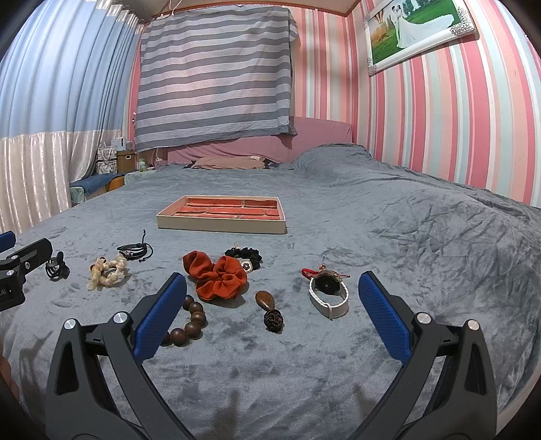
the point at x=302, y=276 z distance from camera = 0.3 metres.
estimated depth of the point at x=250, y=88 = 1.9 metres.
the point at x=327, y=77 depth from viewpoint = 2.0 metres.
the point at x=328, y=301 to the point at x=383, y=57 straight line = 2.0 metres.
